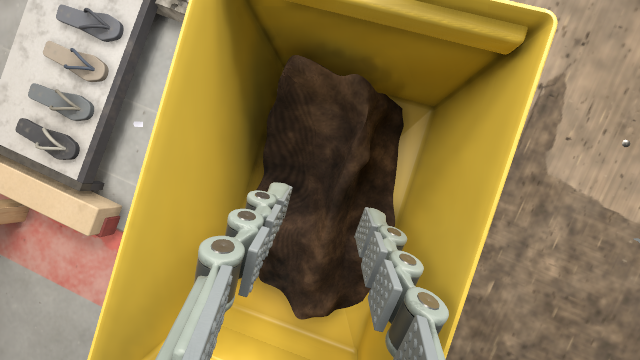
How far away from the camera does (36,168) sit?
3.005 ft

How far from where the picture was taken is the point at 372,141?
207 mm

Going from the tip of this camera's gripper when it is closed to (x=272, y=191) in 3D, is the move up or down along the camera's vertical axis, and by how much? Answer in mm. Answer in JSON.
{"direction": "up", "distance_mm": 20}

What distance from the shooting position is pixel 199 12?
0.12 m

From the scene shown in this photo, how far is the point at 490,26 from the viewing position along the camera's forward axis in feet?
0.36

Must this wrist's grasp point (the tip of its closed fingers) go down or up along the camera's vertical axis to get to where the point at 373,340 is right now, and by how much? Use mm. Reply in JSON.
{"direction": "down", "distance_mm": 93}

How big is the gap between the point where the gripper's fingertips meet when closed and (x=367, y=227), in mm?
25

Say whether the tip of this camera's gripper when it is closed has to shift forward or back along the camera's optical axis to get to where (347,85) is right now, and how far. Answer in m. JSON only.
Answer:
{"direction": "forward", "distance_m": 0.022}

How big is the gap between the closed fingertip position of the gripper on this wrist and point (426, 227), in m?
0.07

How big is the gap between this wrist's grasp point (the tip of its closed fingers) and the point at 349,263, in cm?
8.8

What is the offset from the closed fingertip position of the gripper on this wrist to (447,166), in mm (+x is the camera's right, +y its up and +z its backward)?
(75, 34, -9)

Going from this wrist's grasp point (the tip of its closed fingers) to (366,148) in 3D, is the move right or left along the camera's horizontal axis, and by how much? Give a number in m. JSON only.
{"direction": "right", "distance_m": 0.031}

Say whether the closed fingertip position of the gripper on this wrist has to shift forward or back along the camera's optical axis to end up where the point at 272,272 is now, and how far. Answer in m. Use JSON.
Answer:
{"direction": "forward", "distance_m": 0.063}

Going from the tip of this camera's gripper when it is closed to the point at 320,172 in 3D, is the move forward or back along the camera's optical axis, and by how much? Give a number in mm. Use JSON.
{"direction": "forward", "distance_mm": 59}

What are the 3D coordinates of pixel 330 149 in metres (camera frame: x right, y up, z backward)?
(0.008, 0.023, -0.199)

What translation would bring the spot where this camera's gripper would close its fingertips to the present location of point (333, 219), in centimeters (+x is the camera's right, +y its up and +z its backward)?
(0.8, -0.3, -4.3)

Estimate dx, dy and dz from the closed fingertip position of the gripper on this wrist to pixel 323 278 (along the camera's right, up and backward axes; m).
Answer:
(0.001, -0.051, -0.056)

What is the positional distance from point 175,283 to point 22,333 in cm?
148.1

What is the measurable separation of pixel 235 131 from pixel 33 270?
4.619ft

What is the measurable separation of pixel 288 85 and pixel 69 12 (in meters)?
1.21
